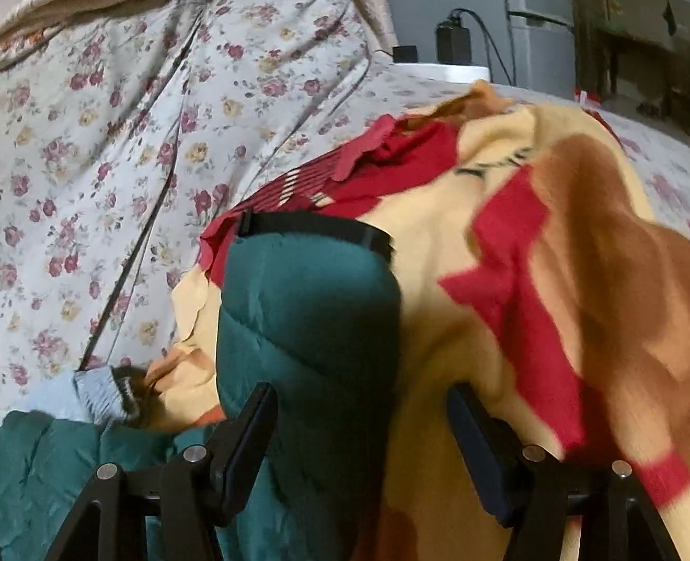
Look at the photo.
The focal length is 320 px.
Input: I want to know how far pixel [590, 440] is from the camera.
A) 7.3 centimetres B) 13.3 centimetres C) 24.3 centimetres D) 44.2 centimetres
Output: A
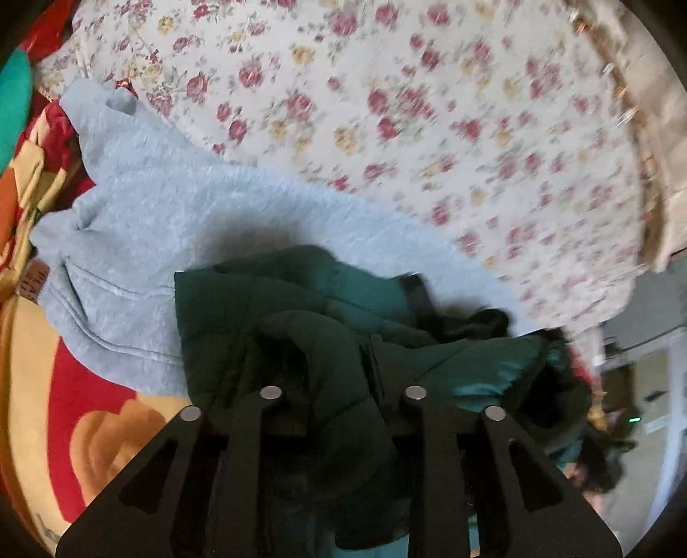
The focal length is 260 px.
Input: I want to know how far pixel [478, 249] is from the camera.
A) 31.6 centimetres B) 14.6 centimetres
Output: A
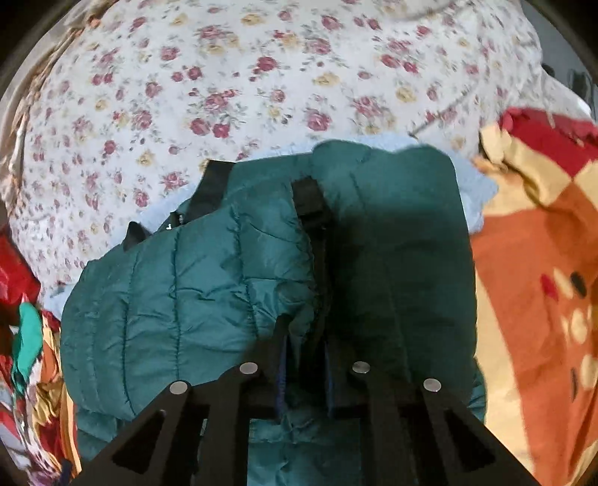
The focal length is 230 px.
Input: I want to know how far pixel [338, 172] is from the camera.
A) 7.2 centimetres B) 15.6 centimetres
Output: B
